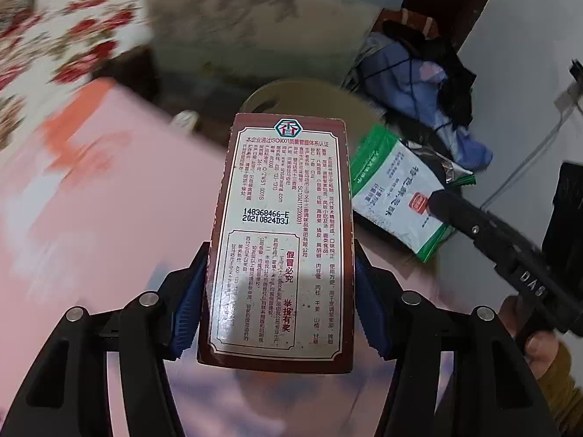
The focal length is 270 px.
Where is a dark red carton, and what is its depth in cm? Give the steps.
Position in the image: (279, 239)
Edges: (211, 239), (353, 248)
Size in pixels = √((353 - 211)² + (248 - 239)²) = 142 px
Real size ≈ 5.6 cm
Distance from the camera = focal length × real size / size in pixels = 270 × 5.6 / 142 = 10.6 cm
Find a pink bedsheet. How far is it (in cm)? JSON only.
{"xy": [70, 217], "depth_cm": 20.6}
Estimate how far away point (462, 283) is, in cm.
60.4
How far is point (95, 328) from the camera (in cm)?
6.0
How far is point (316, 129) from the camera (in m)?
0.129
